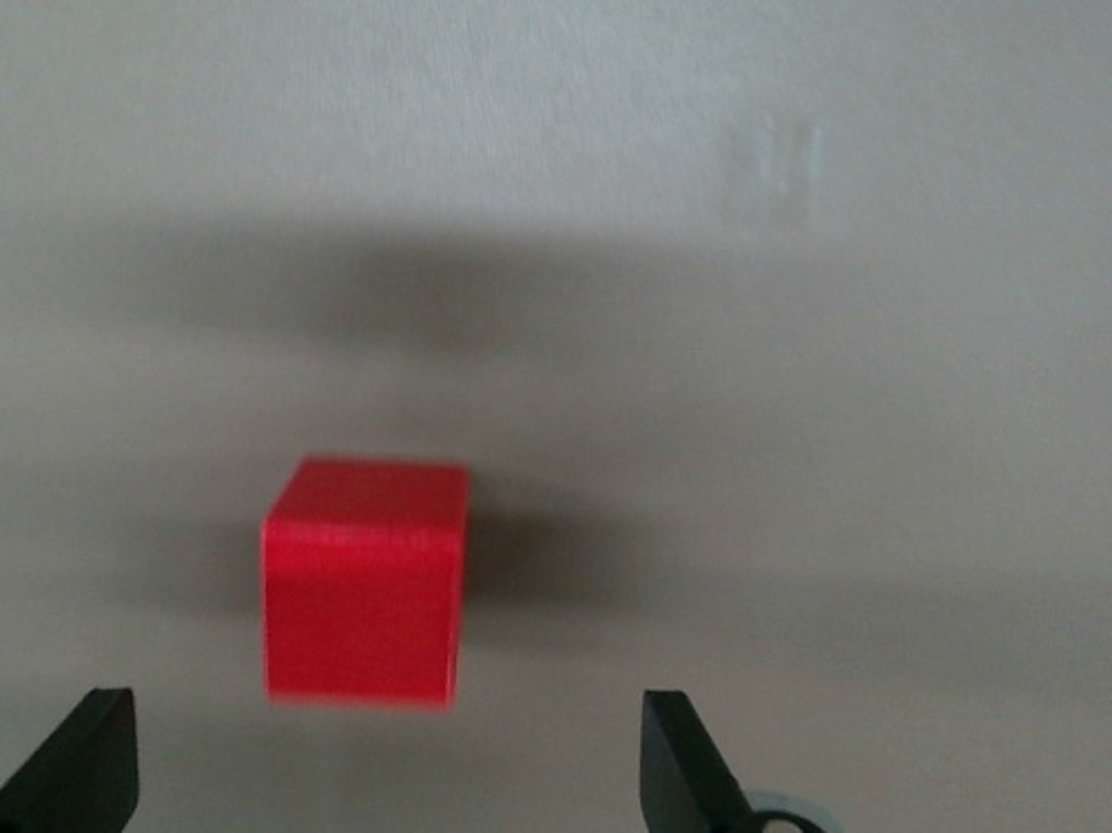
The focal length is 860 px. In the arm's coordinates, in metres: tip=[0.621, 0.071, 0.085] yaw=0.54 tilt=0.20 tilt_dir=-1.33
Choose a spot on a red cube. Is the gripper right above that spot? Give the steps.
Red cube: pixel (364, 583)
Going straight down, the gripper lands at: (414, 586)
Error right in the picture ≈ -0.013 m
Error up in the picture ≈ 0.001 m
Picture right, in the arm's axes = (cos(yaw), sin(yaw)) = (cos(0.54), sin(0.54)) = (0.858, 0.514)
Picture up, in the arm's axes = (-sin(yaw), cos(yaw)) = (-0.514, 0.858)
Move = error right * picture right + error up * picture up = -0.013 * (0.858, 0.514) + 0.001 * (-0.514, 0.858) = (-0.012, -0.006) m
Target = tip + move = (0.621, 0.071) + (-0.012, -0.006) = (0.609, 0.065) m
Distance to move = sqrt((-0.012)^2 + (-0.006)^2) = 0.013 m
Lined up (within 0.02 m)? 0.013 < 0.02, so yes
